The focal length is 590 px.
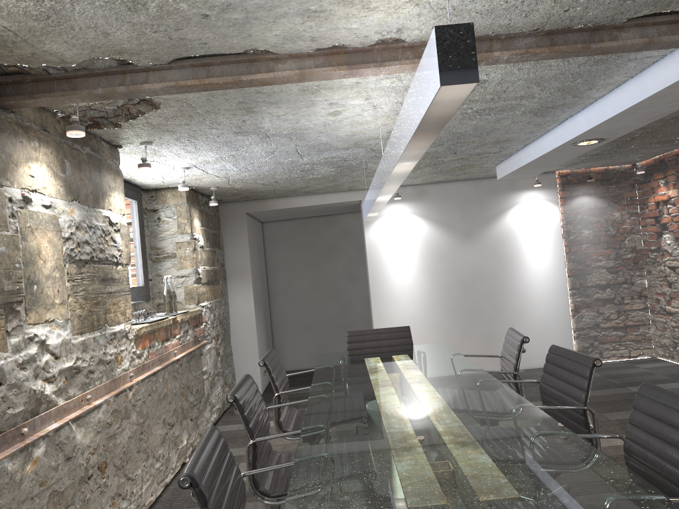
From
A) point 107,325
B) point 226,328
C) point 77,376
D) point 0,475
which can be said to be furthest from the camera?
point 226,328

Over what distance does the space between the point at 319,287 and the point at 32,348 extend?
5.63 m

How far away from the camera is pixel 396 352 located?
154 inches

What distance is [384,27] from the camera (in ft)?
6.88

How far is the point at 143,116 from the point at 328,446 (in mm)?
1879

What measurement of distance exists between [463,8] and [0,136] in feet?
5.83

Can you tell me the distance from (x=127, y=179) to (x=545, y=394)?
340 centimetres

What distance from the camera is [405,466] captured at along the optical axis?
174 centimetres

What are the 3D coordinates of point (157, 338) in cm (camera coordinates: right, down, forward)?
(-120, 55, 388)

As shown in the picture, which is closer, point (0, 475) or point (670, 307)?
point (0, 475)

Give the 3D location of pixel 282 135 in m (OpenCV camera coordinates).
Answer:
(-0.35, -0.73, 3.60)

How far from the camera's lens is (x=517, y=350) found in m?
3.27

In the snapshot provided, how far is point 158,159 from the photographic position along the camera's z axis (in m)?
3.95

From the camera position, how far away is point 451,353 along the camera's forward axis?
145 inches

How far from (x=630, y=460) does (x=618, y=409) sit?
2975mm

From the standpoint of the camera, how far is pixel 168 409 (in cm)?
400

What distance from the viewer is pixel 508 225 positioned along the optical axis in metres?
6.52

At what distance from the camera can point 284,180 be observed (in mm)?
5380

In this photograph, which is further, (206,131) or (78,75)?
(206,131)

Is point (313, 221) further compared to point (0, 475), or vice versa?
point (313, 221)

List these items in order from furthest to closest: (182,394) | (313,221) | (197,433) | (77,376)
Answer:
1. (313,221)
2. (197,433)
3. (182,394)
4. (77,376)

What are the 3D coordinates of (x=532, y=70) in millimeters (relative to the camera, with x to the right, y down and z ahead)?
(909, -865, 2766)

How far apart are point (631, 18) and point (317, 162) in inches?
106
